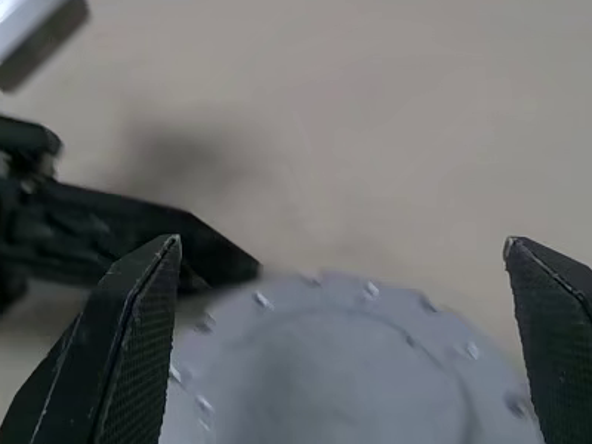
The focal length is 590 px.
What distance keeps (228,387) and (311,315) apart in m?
0.024

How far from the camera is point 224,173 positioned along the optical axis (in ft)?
0.778

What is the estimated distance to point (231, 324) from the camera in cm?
13.4

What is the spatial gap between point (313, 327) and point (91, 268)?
67 millimetres

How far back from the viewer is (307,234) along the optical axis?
0.207 m

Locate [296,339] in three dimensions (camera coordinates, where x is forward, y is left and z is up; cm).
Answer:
(12.6, 0.0, -2.5)

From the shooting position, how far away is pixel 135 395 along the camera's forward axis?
0.076 metres

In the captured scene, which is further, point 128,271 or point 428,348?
point 428,348

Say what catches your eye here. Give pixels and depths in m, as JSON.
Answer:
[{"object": "grey lid", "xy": [338, 409], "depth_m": 0.115}]

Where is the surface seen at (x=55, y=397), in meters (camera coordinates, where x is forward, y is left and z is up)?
(0.068, 0.028, -0.020)

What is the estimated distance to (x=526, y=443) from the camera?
11.2 centimetres

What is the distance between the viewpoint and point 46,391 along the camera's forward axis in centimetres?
6.8

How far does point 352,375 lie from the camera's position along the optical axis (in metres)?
0.120

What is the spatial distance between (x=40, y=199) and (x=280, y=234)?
84 millimetres

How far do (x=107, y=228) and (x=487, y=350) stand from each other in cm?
9.9

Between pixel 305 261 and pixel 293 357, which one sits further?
pixel 305 261

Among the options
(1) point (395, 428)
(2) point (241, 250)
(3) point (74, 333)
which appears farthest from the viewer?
(2) point (241, 250)

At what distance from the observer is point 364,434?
11.1 centimetres
